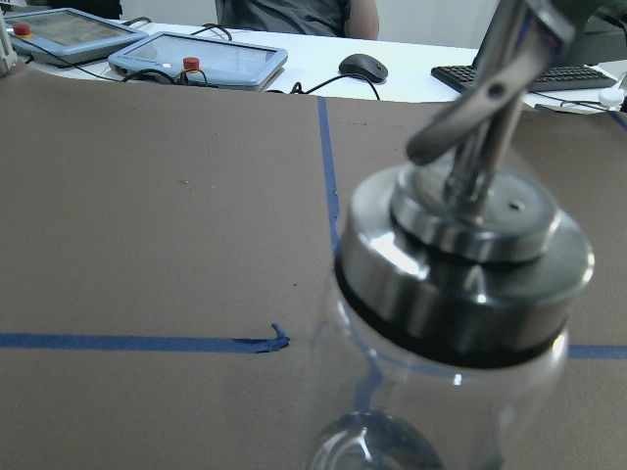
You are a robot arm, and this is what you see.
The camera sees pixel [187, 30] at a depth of 107 centimeters.
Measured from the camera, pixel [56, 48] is 85 centimeters away.
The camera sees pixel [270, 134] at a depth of 49 centimeters.
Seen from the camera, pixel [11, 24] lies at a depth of 92 centimeters.
